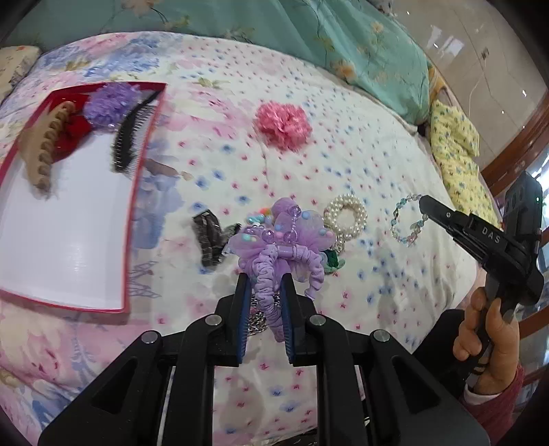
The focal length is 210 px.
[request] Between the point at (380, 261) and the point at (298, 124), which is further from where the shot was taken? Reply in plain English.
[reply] I think the point at (298, 124).
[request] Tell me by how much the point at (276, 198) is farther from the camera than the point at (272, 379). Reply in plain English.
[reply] by 9 cm
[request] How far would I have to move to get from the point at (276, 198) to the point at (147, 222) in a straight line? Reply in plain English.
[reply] About 15 cm.
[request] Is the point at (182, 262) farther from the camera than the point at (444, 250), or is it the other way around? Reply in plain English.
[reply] The point at (444, 250), by depth.
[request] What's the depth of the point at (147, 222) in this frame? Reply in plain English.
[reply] About 18 cm from the camera.
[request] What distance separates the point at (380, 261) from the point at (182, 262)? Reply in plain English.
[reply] About 23 cm, straight-line.
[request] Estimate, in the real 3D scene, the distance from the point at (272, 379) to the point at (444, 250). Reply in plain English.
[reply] Approximately 38 cm.
